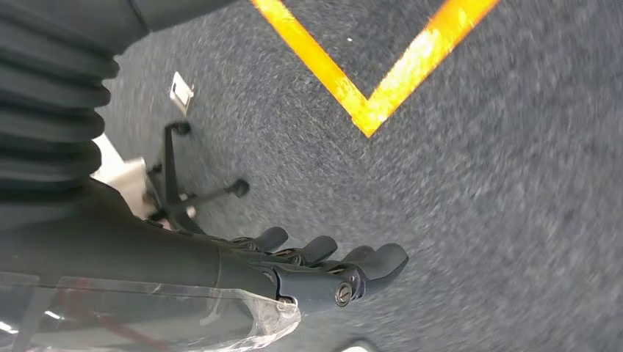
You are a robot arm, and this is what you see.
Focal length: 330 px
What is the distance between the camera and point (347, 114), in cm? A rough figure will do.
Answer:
91 cm
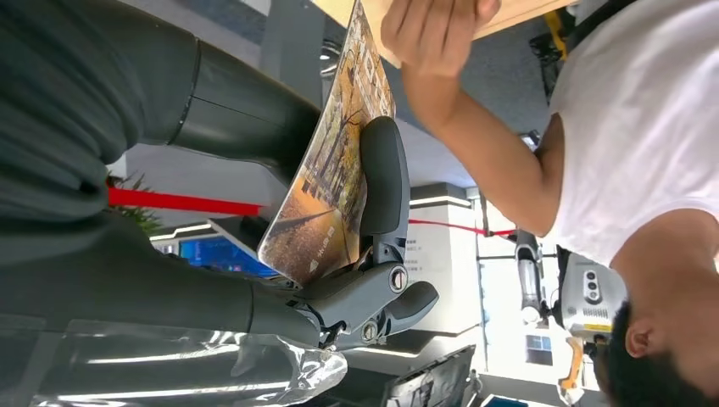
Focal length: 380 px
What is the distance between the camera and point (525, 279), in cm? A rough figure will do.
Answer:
170 cm
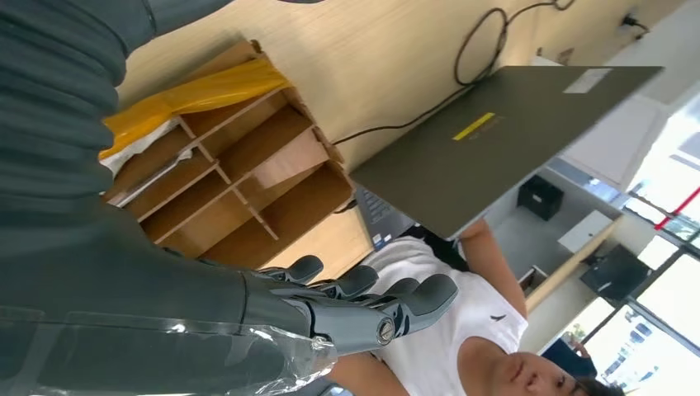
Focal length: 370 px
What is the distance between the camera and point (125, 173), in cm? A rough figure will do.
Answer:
35 cm
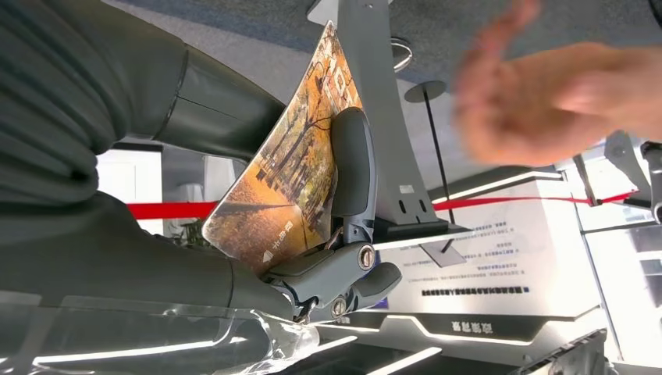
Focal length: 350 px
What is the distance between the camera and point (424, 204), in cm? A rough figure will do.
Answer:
121 cm
